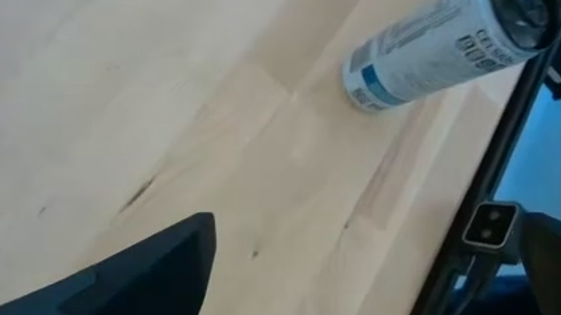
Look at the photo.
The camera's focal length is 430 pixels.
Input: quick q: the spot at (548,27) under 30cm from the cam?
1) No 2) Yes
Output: 2
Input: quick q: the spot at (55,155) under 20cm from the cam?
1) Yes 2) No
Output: 2
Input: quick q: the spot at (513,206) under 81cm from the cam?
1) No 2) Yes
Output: 2
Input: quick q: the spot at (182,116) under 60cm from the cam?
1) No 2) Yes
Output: 2
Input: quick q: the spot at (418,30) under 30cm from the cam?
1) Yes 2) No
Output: 1
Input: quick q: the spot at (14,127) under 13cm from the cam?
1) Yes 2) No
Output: 2
